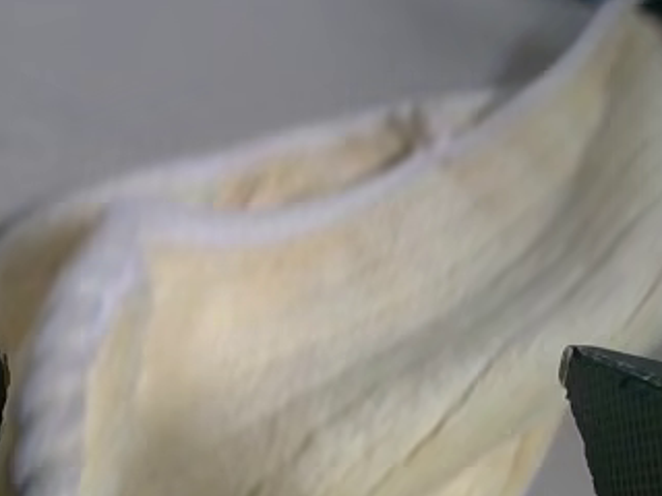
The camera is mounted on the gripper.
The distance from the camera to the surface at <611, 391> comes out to 99 millimeters.
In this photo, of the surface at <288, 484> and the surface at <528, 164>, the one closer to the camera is the surface at <288, 484>.
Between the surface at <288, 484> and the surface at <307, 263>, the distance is 60 millimeters.
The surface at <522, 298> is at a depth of 221 millimeters.
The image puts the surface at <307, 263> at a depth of 188 millimeters.
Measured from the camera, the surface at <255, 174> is 218 millimeters away.
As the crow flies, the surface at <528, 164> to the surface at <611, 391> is 187 millimeters.
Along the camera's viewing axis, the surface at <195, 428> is 141 millimeters out.
